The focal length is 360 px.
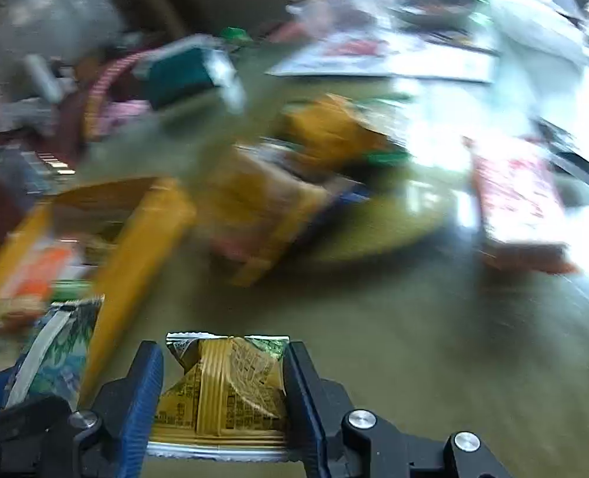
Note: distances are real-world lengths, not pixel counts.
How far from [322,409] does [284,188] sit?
17.2 centimetres

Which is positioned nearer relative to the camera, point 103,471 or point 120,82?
point 103,471

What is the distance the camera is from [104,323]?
9.60 inches

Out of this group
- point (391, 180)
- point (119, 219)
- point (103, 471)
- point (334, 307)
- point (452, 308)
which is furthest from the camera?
point (119, 219)

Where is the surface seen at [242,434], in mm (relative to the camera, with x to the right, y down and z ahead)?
(-13, 57, 94)

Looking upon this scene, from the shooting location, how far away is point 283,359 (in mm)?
115

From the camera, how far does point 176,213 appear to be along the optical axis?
0.314m

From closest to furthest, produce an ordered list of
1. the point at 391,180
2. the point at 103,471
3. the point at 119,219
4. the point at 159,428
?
1. the point at 103,471
2. the point at 159,428
3. the point at 391,180
4. the point at 119,219

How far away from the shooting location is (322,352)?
21.9 cm

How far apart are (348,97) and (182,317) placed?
299 mm

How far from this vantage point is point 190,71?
1.744 ft

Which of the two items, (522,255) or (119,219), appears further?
(119,219)

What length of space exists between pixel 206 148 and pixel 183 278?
18.9 cm

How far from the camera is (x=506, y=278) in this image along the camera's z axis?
21.0 cm

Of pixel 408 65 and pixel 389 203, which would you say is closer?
pixel 389 203

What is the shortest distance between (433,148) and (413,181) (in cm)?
4.8

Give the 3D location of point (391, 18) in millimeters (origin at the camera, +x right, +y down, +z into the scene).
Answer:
(194, -394, 553)

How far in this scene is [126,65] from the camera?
4.385ft

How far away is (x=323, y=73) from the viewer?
456mm

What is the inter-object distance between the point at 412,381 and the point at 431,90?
0.305 m

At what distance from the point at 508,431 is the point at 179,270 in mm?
285

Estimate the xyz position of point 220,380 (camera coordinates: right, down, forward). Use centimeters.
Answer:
(-2.2, 4.4, 10.4)

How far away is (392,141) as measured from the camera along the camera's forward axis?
280 mm
